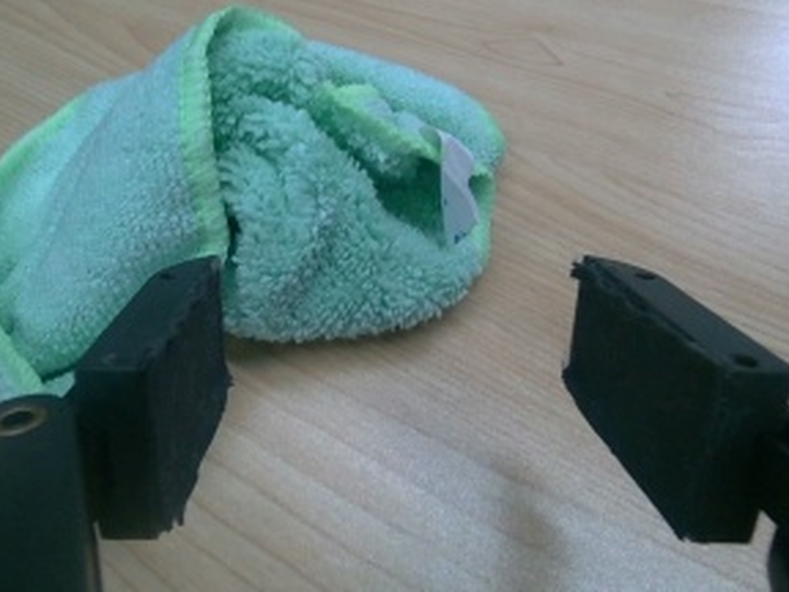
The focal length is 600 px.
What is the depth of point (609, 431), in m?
0.090
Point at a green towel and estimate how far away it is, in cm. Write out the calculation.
Position in the image: (272, 154)
Edges: (186, 33), (243, 335)
Span in the image = √((243 − 186)² + (335 − 33)²) = 307 px
Real span ≈ 7.3 cm
Depth = focal length × real span / span in the image = 600 × 7.3 / 307 = 14.3 cm
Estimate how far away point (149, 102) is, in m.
0.139
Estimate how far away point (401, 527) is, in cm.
12.9
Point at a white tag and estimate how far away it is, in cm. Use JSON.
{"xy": [458, 204], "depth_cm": 15.0}
